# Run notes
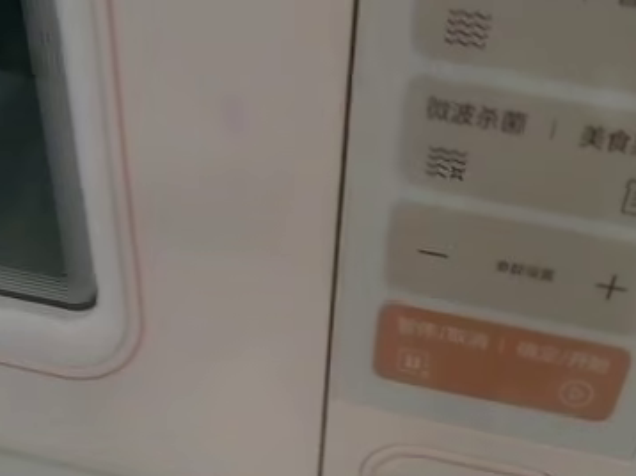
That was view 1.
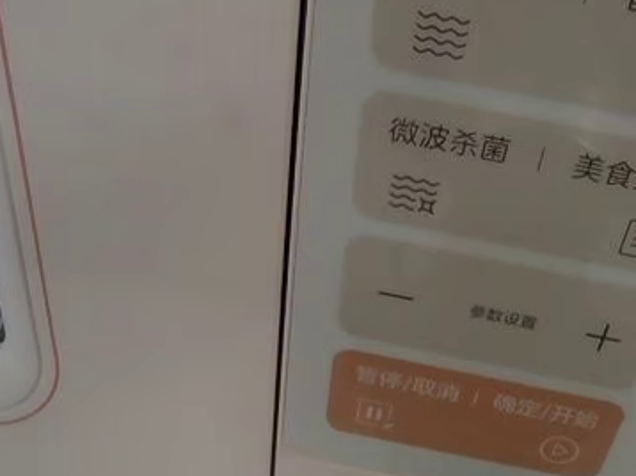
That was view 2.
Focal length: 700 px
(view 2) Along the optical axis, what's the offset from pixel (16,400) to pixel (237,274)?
-1.4 inches.
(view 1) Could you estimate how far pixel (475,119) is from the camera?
5.2 inches.
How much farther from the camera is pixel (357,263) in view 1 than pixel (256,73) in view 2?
1.7 inches.
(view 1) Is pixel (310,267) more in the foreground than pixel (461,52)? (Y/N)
N.
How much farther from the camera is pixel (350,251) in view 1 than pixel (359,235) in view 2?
1.3 inches.
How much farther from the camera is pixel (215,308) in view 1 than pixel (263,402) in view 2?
1.0 inches.
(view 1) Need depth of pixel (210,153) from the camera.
6.1 inches.
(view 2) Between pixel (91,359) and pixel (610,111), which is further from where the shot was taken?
Pixel (91,359).
